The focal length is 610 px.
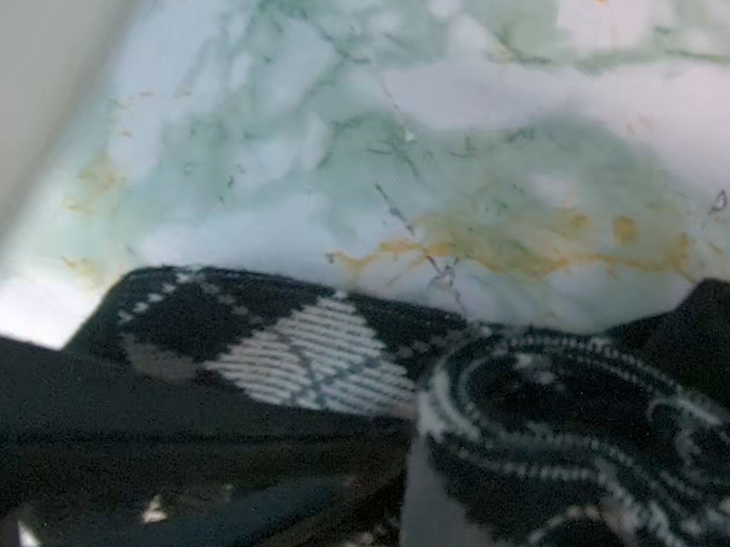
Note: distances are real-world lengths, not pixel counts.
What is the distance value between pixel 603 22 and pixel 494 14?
21mm

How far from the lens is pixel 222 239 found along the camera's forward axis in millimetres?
153

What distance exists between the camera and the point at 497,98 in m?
0.11

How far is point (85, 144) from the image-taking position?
17.4cm

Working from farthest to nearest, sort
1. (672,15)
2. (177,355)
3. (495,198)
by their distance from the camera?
(177,355) > (495,198) > (672,15)

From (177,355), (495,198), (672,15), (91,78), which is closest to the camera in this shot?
(672,15)

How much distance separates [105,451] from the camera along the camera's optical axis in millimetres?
90

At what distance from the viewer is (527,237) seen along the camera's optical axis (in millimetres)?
112

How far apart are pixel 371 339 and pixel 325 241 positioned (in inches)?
1.03

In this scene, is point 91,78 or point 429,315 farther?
point 91,78

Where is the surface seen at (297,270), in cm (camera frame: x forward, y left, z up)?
(14.3, 1.3, 0.1)

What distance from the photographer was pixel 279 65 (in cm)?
14.1

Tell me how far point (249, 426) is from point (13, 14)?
5.27 inches

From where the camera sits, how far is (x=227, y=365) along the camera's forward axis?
0.14 metres

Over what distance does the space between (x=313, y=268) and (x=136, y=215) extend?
5.1cm

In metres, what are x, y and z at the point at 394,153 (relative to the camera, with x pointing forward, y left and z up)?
(0.127, -0.007, 0.023)

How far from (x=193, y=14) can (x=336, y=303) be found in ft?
0.23

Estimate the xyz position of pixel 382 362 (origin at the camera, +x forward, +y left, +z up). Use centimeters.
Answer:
(11.9, -0.5, -1.6)

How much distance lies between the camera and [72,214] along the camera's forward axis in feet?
0.59

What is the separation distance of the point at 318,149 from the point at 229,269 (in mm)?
31

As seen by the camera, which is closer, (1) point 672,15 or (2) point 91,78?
(1) point 672,15

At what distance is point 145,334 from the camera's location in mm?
143
